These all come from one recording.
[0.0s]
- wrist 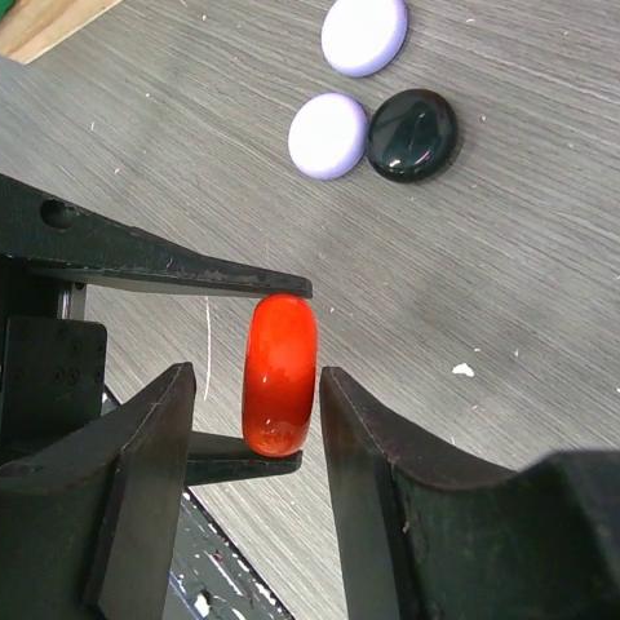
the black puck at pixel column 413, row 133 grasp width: 4.7 cm.
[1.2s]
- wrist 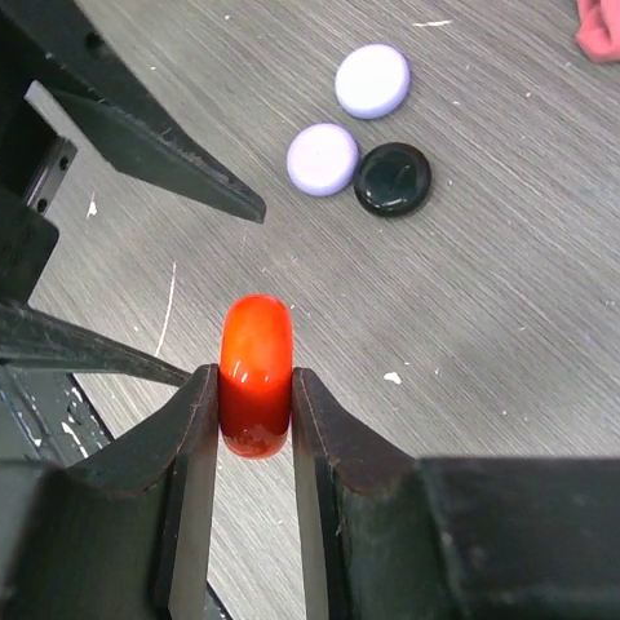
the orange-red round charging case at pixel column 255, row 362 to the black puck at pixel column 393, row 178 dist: 22.6 cm.
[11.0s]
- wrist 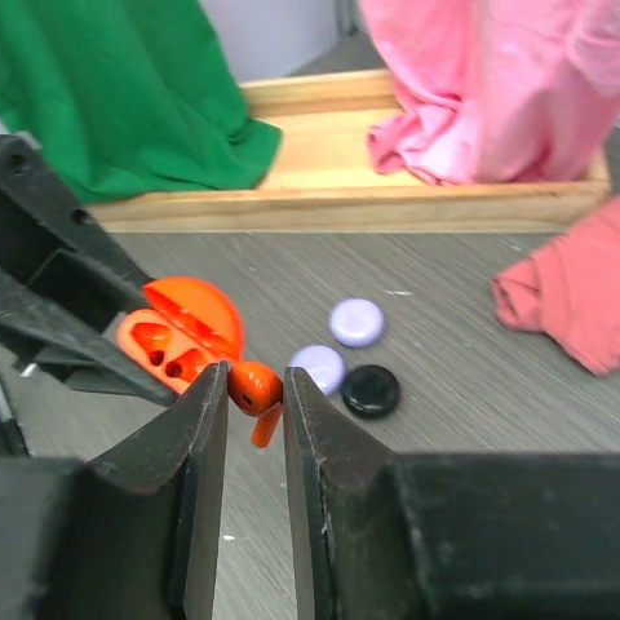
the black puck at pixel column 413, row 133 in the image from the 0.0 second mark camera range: 26.0 cm.
